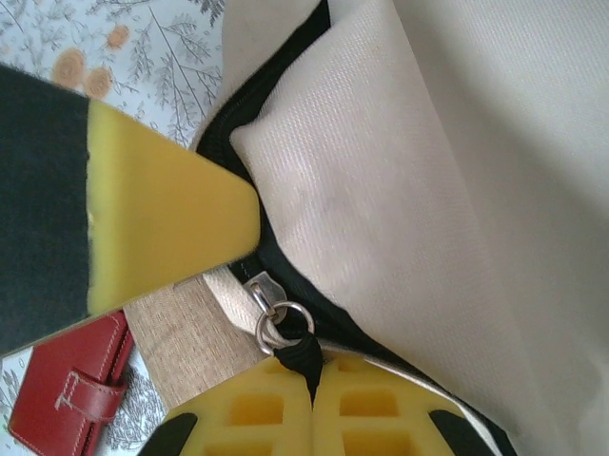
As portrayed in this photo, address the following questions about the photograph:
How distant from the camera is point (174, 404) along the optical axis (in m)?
0.176

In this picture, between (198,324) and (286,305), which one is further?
(198,324)

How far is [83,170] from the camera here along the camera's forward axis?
59 millimetres

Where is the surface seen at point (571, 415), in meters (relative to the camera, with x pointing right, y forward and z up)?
(0.100, 0.139, -0.071)

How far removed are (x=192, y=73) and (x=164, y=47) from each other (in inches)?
1.47

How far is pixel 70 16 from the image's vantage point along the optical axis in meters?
0.307

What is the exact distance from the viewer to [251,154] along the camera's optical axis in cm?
9.0

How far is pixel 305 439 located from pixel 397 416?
0.69 inches

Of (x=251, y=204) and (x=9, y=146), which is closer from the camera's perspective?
(x=9, y=146)

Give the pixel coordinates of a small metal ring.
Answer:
(285, 323)

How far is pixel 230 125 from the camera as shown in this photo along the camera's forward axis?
0.094 metres

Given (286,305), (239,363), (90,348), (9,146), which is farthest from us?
(90,348)

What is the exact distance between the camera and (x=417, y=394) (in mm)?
69

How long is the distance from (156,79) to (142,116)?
0.028 meters

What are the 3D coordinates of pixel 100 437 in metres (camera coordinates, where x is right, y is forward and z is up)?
(-0.133, 0.237, -0.135)

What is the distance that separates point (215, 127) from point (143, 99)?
0.204 m

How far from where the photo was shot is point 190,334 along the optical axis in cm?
17.8

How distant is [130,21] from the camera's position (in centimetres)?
27.8
